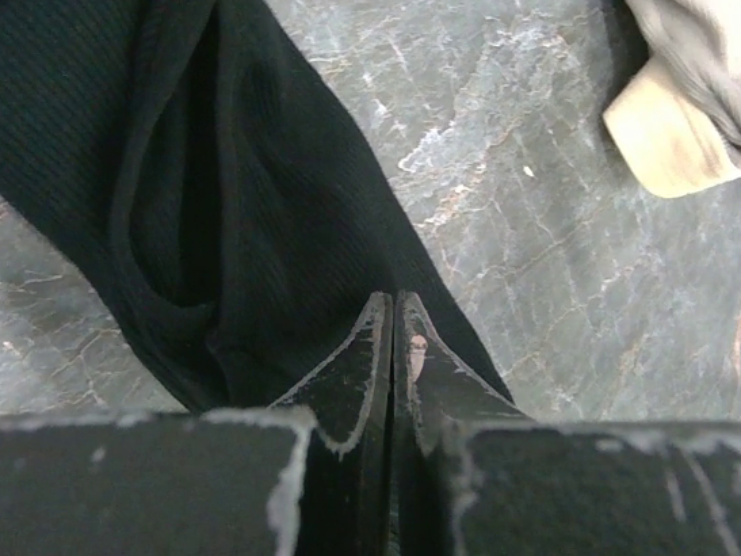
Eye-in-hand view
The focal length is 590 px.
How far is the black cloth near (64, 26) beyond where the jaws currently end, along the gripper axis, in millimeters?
Along the gripper's pointing direction, the black cloth near (64, 26) lies ahead of the fingertips by 30 millimeters.
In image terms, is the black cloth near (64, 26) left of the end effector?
yes
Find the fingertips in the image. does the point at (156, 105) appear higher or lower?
The point at (156, 105) is higher in the image.
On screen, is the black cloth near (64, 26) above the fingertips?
Yes.
